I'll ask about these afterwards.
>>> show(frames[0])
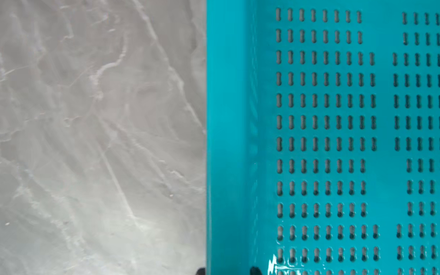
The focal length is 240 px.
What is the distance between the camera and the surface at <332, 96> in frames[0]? 17.9 cm
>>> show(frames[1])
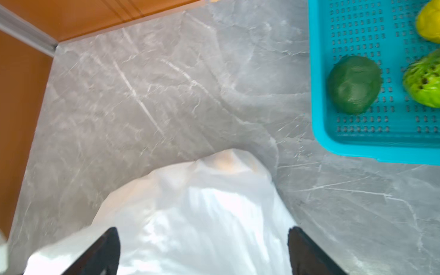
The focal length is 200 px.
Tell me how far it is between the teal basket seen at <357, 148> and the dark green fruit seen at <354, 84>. 10.2 cm
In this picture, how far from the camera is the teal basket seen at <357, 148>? 24.4 cm
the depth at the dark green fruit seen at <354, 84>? 29.6 cm
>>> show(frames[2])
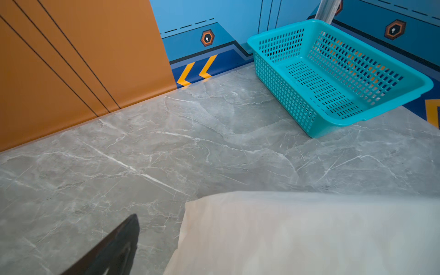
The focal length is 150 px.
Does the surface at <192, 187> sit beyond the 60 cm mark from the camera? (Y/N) N
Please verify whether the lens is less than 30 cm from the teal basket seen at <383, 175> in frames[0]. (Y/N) Y
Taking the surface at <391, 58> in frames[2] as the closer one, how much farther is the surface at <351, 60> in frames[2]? 6.8 cm
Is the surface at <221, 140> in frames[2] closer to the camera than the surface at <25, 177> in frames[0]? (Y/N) N
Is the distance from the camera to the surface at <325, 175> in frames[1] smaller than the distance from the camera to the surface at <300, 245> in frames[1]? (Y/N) N
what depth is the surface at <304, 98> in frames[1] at 37.4 cm
